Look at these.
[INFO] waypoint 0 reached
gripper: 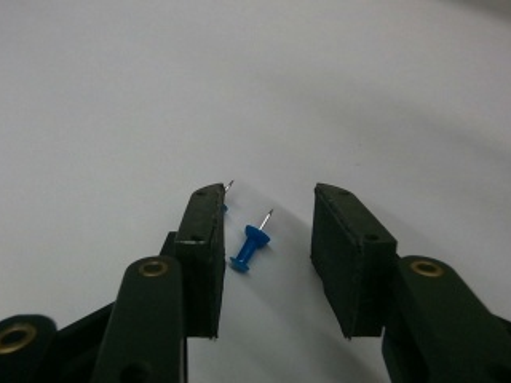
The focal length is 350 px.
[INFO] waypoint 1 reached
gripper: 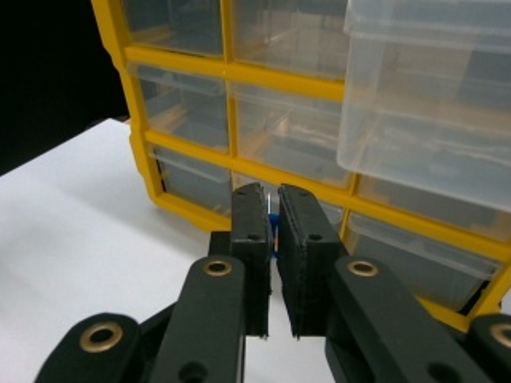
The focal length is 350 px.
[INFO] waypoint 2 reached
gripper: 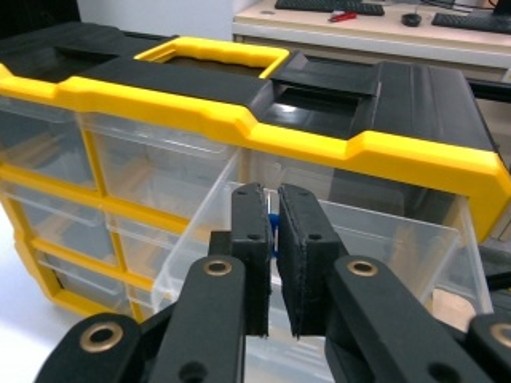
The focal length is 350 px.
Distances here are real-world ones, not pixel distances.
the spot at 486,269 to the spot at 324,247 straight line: 62.0 inches
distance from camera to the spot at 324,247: 3.1 inches
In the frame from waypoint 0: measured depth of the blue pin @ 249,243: 4.6 inches
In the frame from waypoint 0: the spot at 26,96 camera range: 6.0 inches
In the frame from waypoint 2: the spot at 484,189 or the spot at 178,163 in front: the spot at 484,189
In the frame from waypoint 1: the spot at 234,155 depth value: 13.6 inches
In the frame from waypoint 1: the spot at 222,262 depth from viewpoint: 2.9 inches
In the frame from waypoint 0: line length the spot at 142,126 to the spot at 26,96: 2.4 inches
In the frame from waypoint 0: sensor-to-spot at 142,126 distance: 5.6 inches
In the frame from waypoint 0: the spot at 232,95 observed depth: 5.9 inches
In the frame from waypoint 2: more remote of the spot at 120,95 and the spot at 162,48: the spot at 162,48
